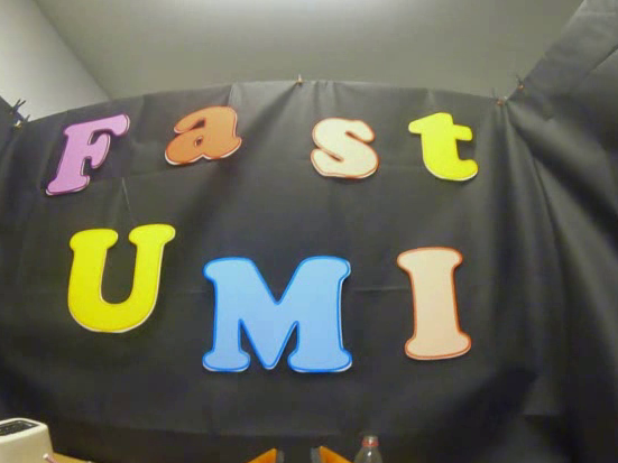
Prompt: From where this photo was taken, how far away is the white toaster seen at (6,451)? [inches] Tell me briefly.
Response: Along the camera's viewing axis, the white toaster seen at (6,451) is 16.1 inches out.

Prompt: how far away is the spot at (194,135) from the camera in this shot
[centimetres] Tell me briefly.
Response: From the viewpoint of this photo, the spot at (194,135) is 108.5 centimetres away.

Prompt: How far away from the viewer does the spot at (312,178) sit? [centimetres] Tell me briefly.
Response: The z-distance from the camera to the spot at (312,178) is 99.2 centimetres.

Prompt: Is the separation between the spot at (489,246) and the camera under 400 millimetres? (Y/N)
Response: N

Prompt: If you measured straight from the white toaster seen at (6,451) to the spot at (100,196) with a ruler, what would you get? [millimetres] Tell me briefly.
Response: The distance from the white toaster seen at (6,451) to the spot at (100,196) is 843 millimetres.

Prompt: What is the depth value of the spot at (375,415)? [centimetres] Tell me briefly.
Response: The spot at (375,415) is at a depth of 73.5 centimetres.

